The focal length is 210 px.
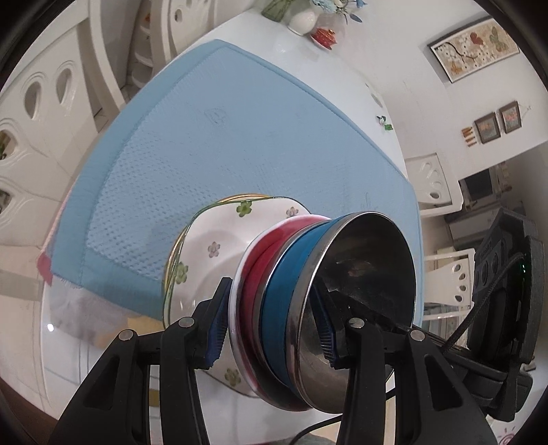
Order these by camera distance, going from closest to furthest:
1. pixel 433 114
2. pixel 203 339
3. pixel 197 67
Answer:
pixel 203 339 → pixel 197 67 → pixel 433 114

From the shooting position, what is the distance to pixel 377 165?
470 millimetres

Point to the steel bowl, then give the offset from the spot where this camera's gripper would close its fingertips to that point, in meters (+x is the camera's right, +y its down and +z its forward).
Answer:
[362,274], offset (0.071, 0.000, 0.020)

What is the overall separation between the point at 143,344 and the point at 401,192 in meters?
0.639

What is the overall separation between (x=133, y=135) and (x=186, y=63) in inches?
6.94

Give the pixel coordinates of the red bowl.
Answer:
[253, 274]

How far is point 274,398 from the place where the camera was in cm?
8.2

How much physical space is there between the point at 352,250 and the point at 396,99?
1181 mm

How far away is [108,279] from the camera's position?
5.67 inches

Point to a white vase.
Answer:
[303, 18]

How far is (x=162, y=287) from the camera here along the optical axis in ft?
0.553

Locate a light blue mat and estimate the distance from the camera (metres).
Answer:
(239, 119), 0.272 metres

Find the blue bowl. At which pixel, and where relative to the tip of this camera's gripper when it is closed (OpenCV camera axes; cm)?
[284, 274], offset (0.6, -1.4, -3.6)

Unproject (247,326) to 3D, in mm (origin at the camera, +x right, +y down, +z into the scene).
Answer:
(-12, 48, 95)

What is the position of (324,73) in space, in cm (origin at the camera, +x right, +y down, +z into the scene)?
(16.8, -49.5, 52.1)

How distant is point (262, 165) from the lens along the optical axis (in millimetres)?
273

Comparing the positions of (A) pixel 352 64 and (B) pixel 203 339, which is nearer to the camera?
(B) pixel 203 339

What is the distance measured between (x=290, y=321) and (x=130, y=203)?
7.23 inches

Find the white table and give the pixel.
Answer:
(69, 342)

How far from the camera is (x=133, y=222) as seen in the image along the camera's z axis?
170mm

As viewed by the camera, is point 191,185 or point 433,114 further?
point 433,114

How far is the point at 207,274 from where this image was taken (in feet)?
0.514

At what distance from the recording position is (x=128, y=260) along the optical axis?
0.524 feet
